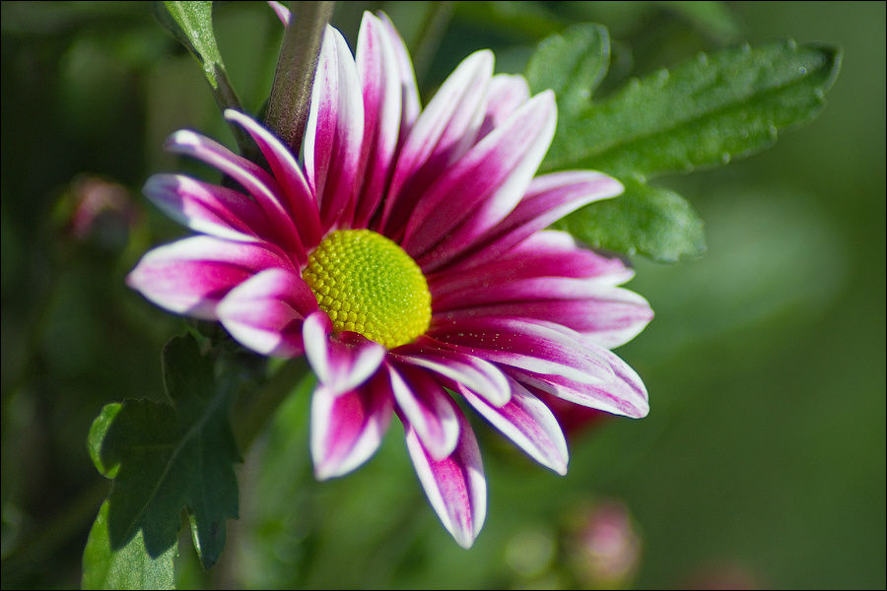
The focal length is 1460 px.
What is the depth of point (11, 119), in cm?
17.7
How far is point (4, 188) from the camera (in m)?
0.182
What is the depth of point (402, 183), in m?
0.143
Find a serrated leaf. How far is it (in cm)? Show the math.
Position in the image: (700, 112)
Edge pixels: (546, 160), (839, 65)
Size in pixels = √((839 - 546)² + (160 - 65)²) = 308 px
Actual size ≈ 3.3 cm
Depth = focal length · actual size / size in pixels = 1460 · 3.3 / 308 = 15.6 cm
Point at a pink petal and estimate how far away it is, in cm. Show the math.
Position in the image: (376, 112)
Edge pixels: (365, 227), (378, 20)
Size in pixels = √((378 - 365)² + (227 - 20)²) = 207 px
Actual size ≈ 1.9 cm
Depth = focal length · actual size / size in pixels = 1460 · 1.9 / 207 = 13.4 cm
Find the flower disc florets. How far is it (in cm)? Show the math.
Position in the image: (370, 287)
Edge pixels: (317, 246), (425, 330)
Size in pixels = √((425 - 317)² + (330 - 246)²) = 137 px
Actual size ≈ 1.3 cm
Depth = focal length · actual size / size in pixels = 1460 · 1.3 / 137 = 13.9 cm
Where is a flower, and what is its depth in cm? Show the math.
Position in the image: (407, 265)
Edge pixels: (178, 131), (644, 415)
Size in pixels = √((644 - 178)² + (415 - 131)²) = 546 px
Actual size ≈ 5.1 cm
Depth = focal length · actual size / size in pixels = 1460 · 5.1 / 546 = 13.6 cm
